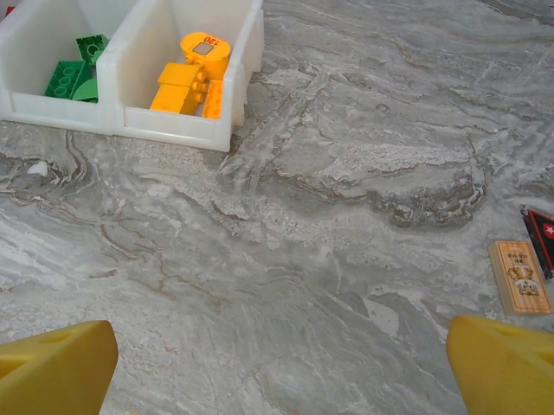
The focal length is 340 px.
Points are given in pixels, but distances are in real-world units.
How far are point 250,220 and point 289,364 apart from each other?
12.8cm

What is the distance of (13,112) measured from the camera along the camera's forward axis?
13.56 inches

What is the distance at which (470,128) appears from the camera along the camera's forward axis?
368 millimetres

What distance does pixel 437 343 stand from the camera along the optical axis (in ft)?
0.856

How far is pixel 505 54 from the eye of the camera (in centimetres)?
42.9

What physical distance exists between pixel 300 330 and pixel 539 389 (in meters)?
0.216

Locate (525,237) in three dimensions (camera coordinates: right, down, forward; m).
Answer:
(0.225, 0.027, 0.304)

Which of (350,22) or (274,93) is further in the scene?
(350,22)

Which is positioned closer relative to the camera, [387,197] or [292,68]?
[387,197]

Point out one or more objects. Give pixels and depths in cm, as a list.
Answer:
- white scrap (37,167): 34.7 cm
- wooden tile (520,276): 27.3 cm

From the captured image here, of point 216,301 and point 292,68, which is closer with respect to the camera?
point 216,301

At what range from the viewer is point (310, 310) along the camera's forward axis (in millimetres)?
274

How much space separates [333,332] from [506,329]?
0.650 ft

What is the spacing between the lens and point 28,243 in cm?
30.5

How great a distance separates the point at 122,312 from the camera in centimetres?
27.4

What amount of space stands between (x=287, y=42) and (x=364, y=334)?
368 millimetres

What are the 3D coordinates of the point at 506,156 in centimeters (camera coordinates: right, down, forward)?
(23.8, -5.4, 34.9)

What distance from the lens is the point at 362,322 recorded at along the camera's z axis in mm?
269
